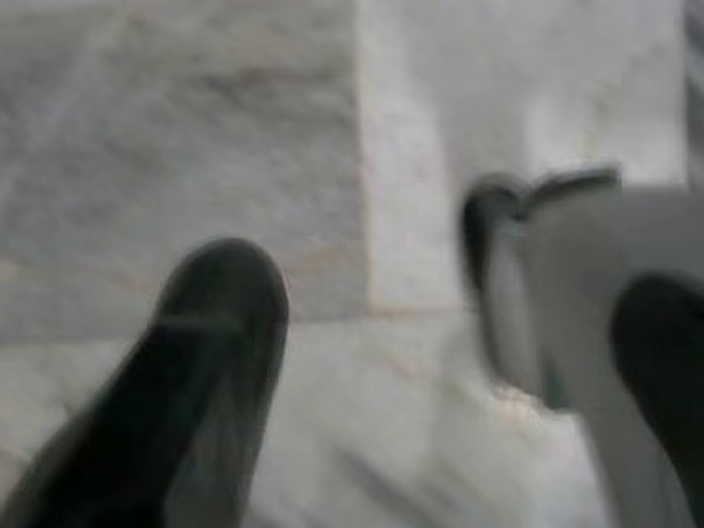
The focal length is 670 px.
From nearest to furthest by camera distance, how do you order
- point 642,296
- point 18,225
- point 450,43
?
point 642,296 → point 450,43 → point 18,225

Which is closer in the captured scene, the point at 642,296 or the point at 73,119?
the point at 642,296

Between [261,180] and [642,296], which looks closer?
[642,296]

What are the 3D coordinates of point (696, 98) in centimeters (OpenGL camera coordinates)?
(30.6, 14.7, -56.8)

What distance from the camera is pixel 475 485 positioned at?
638 mm

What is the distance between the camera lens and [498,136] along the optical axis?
590 mm

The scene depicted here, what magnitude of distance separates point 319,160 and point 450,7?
178 millimetres

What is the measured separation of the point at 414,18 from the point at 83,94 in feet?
1.018

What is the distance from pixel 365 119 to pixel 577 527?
43.6cm

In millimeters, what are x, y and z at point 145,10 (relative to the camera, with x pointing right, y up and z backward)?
(-183, 227, -619)

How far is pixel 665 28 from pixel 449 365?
1.174 feet

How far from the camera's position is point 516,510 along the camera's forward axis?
63.6 cm

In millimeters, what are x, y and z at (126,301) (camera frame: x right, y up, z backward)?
(-212, -35, -658)

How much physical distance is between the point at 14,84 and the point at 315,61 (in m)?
0.281

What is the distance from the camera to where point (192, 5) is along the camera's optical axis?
24.12 inches

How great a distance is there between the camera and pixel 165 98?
628 mm

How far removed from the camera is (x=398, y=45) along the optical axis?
0.591 metres

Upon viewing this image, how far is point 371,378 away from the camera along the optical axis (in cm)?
63.5

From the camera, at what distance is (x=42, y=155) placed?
652 mm

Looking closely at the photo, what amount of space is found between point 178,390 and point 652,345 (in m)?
0.064

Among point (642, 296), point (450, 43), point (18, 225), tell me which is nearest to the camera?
point (642, 296)

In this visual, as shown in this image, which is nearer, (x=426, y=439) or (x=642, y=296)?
(x=642, y=296)

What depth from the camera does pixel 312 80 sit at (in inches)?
23.85
